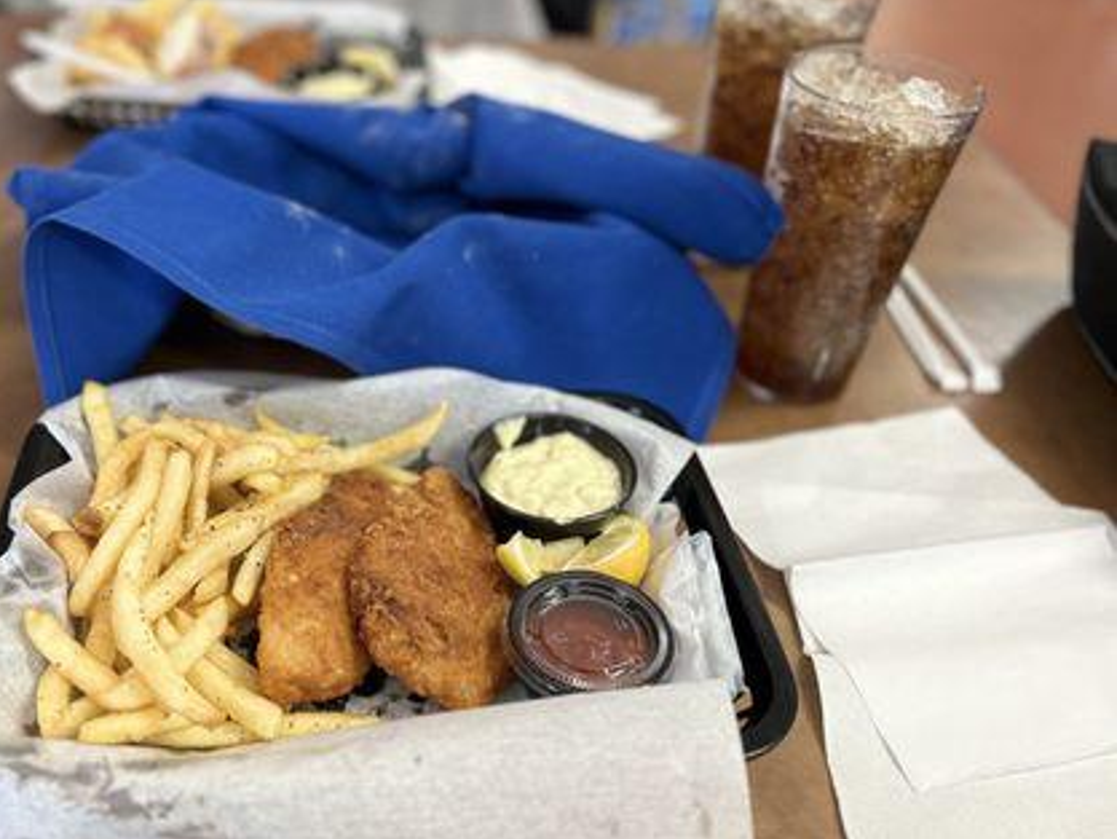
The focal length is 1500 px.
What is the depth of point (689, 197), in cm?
64.8
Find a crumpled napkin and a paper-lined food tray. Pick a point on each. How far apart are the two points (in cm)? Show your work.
Crumpled napkin: at (545, 89), depth ≈ 90.5 cm
Paper-lined food tray: at (346, 781), depth ≈ 44.1 cm
Offset in the image plane ≈ 34.1 cm
Depth offset = 90.5 - 44.1 = 46.4 cm
Total distance = √(offset in the image plane² + depth offset²) = √(34.1² + 46.4²) = 57.6 cm
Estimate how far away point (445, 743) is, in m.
0.44
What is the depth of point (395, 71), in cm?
88.6
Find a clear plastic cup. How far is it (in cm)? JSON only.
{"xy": [847, 207], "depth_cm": 60.3}
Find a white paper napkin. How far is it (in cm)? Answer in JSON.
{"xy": [877, 489], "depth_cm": 61.4}
